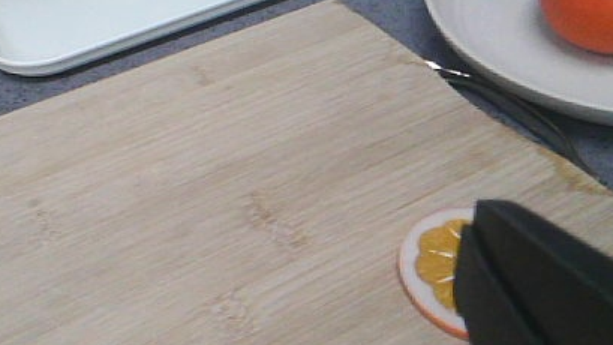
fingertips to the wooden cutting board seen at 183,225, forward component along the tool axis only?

around 0.153 m

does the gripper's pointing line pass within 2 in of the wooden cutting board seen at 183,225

no

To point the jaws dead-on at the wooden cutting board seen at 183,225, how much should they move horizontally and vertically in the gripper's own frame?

left 0.006 m; down 0.082 m

